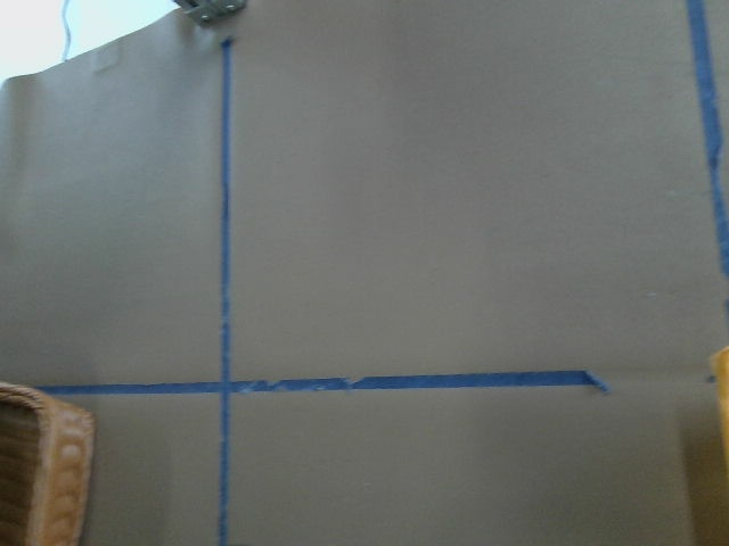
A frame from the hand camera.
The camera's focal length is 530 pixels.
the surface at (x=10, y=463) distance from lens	584 mm
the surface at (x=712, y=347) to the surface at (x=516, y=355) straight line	120 mm
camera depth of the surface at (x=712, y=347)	328 mm
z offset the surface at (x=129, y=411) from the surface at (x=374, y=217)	89 mm
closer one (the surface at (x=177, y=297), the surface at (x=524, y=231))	the surface at (x=524, y=231)
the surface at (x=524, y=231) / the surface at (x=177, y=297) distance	339 mm
